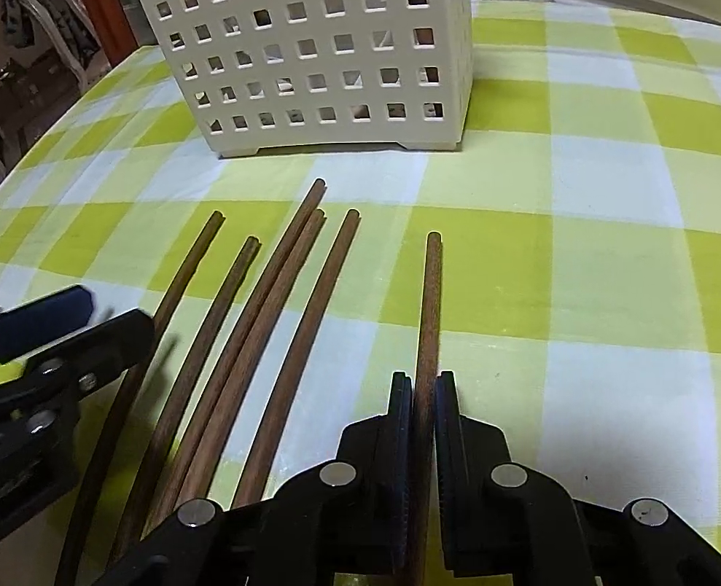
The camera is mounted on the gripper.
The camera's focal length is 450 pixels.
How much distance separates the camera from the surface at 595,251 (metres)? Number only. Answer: 0.149
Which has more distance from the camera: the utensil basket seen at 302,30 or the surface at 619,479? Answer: utensil basket seen at 302,30
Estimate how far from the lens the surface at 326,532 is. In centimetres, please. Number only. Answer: 6.8
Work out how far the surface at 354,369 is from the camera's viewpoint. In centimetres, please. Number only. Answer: 14.5
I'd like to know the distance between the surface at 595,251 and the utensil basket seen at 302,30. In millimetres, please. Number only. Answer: 148
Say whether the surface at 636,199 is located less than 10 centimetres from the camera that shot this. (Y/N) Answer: N.
